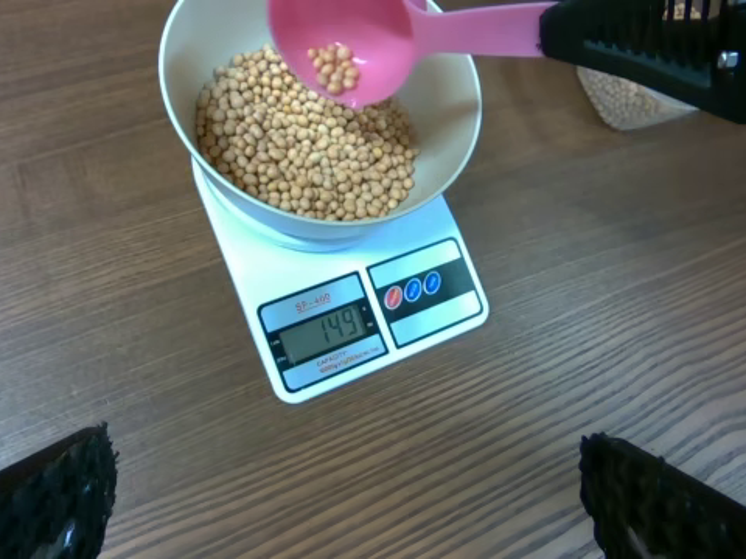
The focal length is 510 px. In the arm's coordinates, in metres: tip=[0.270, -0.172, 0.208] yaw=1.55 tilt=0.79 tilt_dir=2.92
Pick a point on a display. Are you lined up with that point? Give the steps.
Display: pixel (333, 328)
Going straight down, the gripper lands at: (286, 446)
Offset right in the picture ≈ 0.024 m
Offset up in the picture ≈ 0.070 m
Picture right, in the arm's axes = (cos(yaw), sin(yaw)) = (cos(1.55), sin(1.55)) = (0.021, 1.000)
Picture up, in the arm's axes = (-sin(yaw), cos(yaw)) = (-1.000, 0.021)
Move = offset right * picture right + offset up * picture up = 0.024 * (0.021, 1.000) + 0.070 * (-1.000, 0.021) = (-0.069, 0.025) m
Goal = tip + move = (0.270, -0.172) + (-0.069, 0.025) = (0.201, -0.147) m
Length of the move = sqrt((-0.069)^2 + 0.025^2) = 0.073 m
Lined up (within 0.02 m)? 0.073 >= 0.02, so no
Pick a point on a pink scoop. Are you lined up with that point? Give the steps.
Pink scoop: pixel (392, 33)
Going straight down, the gripper lands at: (286, 446)
Offset right in the picture ≈ 0.030 m
Offset up in the picture ≈ 0.182 m
Picture right, in the arm's axes = (cos(yaw), sin(yaw)) = (cos(1.55), sin(1.55)) = (0.021, 1.000)
Picture up, in the arm's axes = (-sin(yaw), cos(yaw)) = (-1.000, 0.021)
Move = offset right * picture right + offset up * picture up = 0.030 * (0.021, 1.000) + 0.182 * (-1.000, 0.021) = (-0.181, 0.034) m
Goal = tip + move = (0.270, -0.172) + (-0.181, 0.034) = (0.089, -0.138) m
Length of the move = sqrt((-0.181)^2 + 0.034^2) = 0.184 m
Lined up (within 0.02 m)? 0.184 >= 0.02, so no
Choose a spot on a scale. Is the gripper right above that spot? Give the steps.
Scale: pixel (353, 305)
Going straight down, the gripper lands at: (286, 446)
Offset right in the picture ≈ 0.036 m
Offset up in the picture ≈ 0.085 m
Picture right, in the arm's axes = (cos(yaw), sin(yaw)) = (cos(1.55), sin(1.55)) = (0.021, 1.000)
Picture up, in the arm's axes = (-sin(yaw), cos(yaw)) = (-1.000, 0.021)
Move = offset right * picture right + offset up * picture up = 0.036 * (0.021, 1.000) + 0.085 * (-1.000, 0.021) = (-0.084, 0.038) m
Goal = tip + move = (0.270, -0.172) + (-0.084, 0.038) = (0.186, -0.134) m
Length of the move = sqrt((-0.084)^2 + 0.038^2) = 0.092 m
Lined up (within 0.02 m)? 0.092 >= 0.02, so no
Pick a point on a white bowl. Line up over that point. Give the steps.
White bowl: pixel (215, 30)
Going straight down, the gripper lands at: (286, 446)
Offset right in the picture ≈ -0.056 m
Offset up in the picture ≈ 0.220 m
Picture right, in the arm's axes = (cos(yaw), sin(yaw)) = (cos(1.55), sin(1.55)) = (0.021, 1.000)
Picture up, in the arm's axes = (-sin(yaw), cos(yaw)) = (-1.000, 0.021)
Move = offset right * picture right + offset up * picture up = -0.056 * (0.021, 1.000) + 0.220 * (-1.000, 0.021) = (-0.221, -0.051) m
Goal = tip + move = (0.270, -0.172) + (-0.221, -0.051) = (0.049, -0.223) m
Length of the move = sqrt((-0.221)^2 + (-0.051)^2) = 0.227 m
Already lined up (within 0.02 m)? 0.227 >= 0.02, so no
